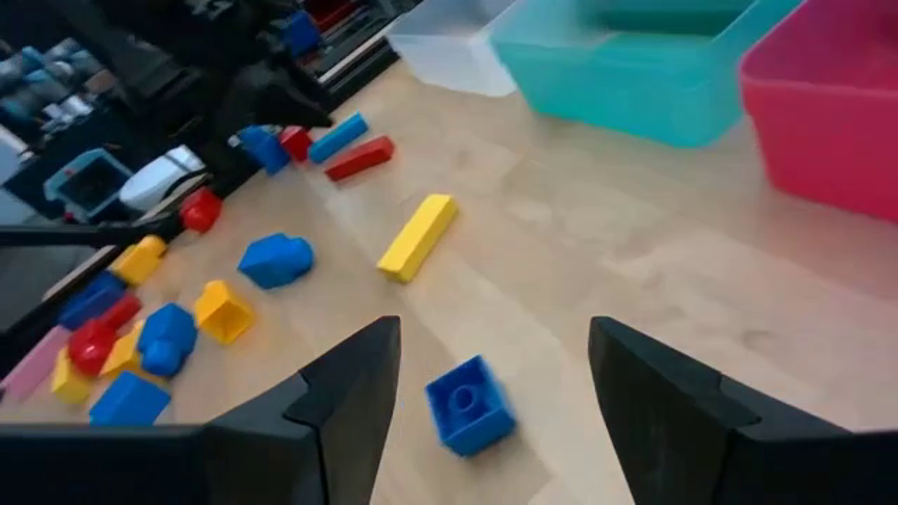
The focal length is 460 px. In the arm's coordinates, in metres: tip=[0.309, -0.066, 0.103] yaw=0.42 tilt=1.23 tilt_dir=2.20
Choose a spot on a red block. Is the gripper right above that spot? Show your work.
Red block: pixel (372, 153)
Going straight down, the gripper lands at: (628, 486)
Offset right in the image ~ -0.151 m
Offset up in the image ~ 0.325 m
Image right, in the arm's axes = (cos(yaw), sin(yaw)) = (cos(0.42), sin(0.42)) = (0.913, 0.408)
Image up, in the arm's axes = (-sin(yaw), cos(yaw)) = (-0.408, 0.913)
Move = offset right * image right + offset up * image up = -0.151 * (0.913, 0.408) + 0.325 * (-0.408, 0.913) = (-0.270, 0.235) m
Goal = tip + move = (0.309, -0.066) + (-0.270, 0.235) = (0.039, 0.169) m
Length of the move = sqrt((-0.270)**2 + 0.235**2) = 0.358 m
Lined up (within 0.02 m)? 0.358 >= 0.02, so no
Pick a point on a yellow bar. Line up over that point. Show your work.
Yellow bar: pixel (428, 223)
Going straight down, the gripper lands at: (628, 486)
Offset right in the image ~ -0.084 m
Offset up in the image ~ 0.184 m
Image right, in the arm's axes = (cos(yaw), sin(yaw)) = (cos(0.42), sin(0.42)) = (0.913, 0.408)
Image up, in the arm's axes = (-sin(yaw), cos(yaw)) = (-0.408, 0.913)
Move = offset right * image right + offset up * image up = -0.084 * (0.913, 0.408) + 0.184 * (-0.408, 0.913) = (-0.152, 0.134) m
Goal = tip + move = (0.309, -0.066) + (-0.152, 0.134) = (0.157, 0.068) m
Length of the move = sqrt((-0.152)**2 + 0.134**2) = 0.203 m
Lined up before the move (within 0.02 m)? 0.203 >= 0.02, so no
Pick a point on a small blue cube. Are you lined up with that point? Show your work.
Small blue cube: pixel (466, 399)
Going straight down, the gripper lands at: (628, 486)
Offset right in the image ~ -0.058 m
Offset up in the image ~ 0.042 m
Image right, in the arm's axes = (cos(yaw), sin(yaw)) = (cos(0.42), sin(0.42)) = (0.913, 0.408)
Image up, in the arm's axes = (-sin(yaw), cos(yaw)) = (-0.408, 0.913)
Move = offset right * image right + offset up * image up = -0.058 * (0.913, 0.408) + 0.042 * (-0.408, 0.913) = (-0.070, 0.015) m
Goal = tip + move = (0.309, -0.066) + (-0.070, 0.015) = (0.239, -0.051) m
Length of the move = sqrt((-0.070)**2 + 0.015**2) = 0.072 m
Lined up (within 0.02 m)? 0.072 >= 0.02, so no
